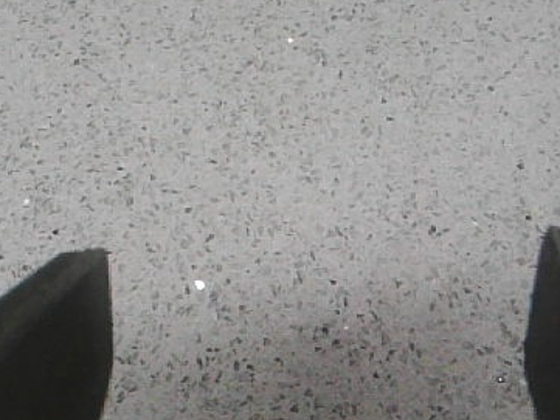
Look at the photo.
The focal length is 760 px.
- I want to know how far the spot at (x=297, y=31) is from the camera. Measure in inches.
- 12 in
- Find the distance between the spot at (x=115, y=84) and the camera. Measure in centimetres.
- 29 cm
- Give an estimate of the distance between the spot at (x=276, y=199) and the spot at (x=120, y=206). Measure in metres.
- 0.06 m
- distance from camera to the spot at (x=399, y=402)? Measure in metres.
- 0.25 m
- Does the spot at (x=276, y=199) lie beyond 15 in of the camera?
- No
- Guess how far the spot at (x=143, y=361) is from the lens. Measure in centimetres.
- 26 cm
